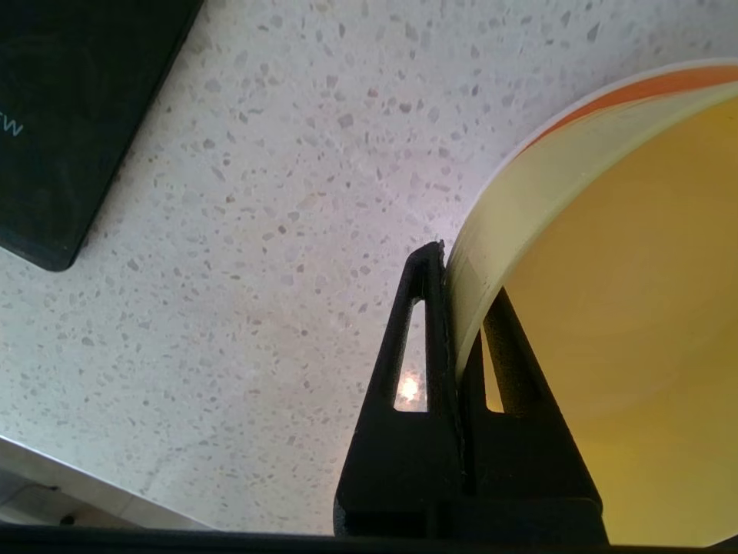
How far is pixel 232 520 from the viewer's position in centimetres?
26.1

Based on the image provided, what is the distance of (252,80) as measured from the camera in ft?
0.538

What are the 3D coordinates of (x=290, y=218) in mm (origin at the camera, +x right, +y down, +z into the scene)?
(-28, -22, 185)

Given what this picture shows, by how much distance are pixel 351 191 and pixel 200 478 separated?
6.47 inches

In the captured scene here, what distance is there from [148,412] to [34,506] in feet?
4.690

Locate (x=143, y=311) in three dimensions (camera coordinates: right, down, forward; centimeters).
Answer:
(-9.0, 1.4, 20.3)

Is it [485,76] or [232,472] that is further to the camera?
[232,472]

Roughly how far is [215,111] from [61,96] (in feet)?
0.155

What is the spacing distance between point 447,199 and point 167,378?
0.141 metres

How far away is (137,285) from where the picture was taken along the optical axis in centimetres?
19.8

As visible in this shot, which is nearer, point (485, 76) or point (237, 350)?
point (485, 76)

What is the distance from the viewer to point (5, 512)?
4.322 feet

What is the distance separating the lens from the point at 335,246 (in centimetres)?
19.0

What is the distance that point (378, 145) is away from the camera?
17.2 centimetres

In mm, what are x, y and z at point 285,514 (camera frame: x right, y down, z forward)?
(-43, 123, 258)

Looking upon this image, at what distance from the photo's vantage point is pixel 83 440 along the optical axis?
23.5cm

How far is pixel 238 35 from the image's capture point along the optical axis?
158mm

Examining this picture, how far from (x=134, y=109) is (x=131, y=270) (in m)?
0.061

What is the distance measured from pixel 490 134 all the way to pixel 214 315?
0.416 feet

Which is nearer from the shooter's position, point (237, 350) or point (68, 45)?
point (68, 45)

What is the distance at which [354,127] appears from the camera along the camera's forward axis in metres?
0.170
